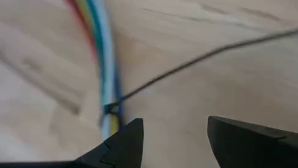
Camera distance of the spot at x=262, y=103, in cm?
12.4 centimetres.
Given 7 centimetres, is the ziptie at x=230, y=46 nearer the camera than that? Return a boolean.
False
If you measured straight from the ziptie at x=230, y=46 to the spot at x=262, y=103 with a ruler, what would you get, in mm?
43 millimetres.
